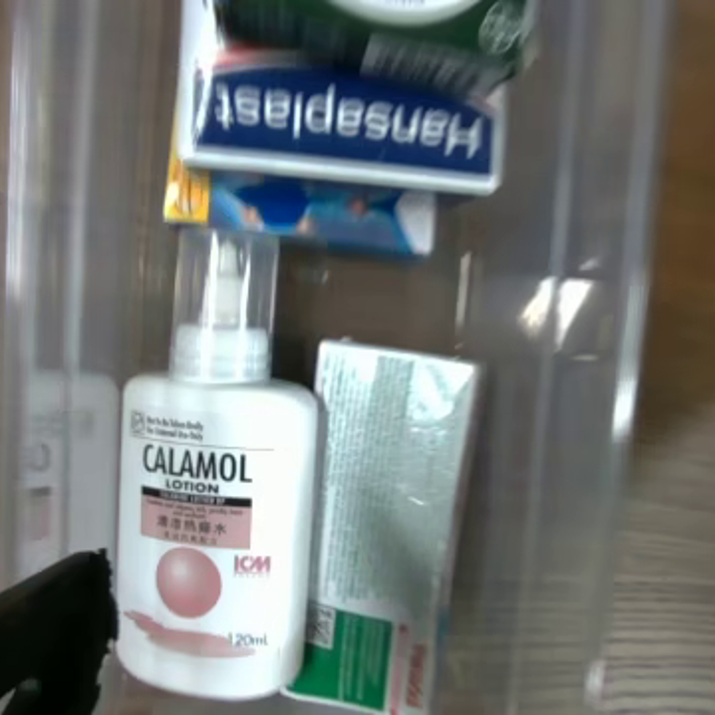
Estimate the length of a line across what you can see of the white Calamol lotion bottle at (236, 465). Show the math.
Real size ≈ 5.7 cm
Edges: (122, 459), (314, 470)
Apparent size = √((314 - 122)² + (470 - 459)²) = 192 px
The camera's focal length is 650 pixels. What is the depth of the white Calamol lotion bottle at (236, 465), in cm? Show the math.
Distance = focal length × real size / apparent size = 650 × 5.7 / 192 = 19.3 cm
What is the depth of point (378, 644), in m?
0.205
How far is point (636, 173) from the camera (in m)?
0.261
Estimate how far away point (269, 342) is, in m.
0.199
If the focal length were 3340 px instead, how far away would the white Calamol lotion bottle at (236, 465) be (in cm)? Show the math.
Distance = focal length × real size / apparent size = 3340 × 5.7 / 192 = 99.2 cm
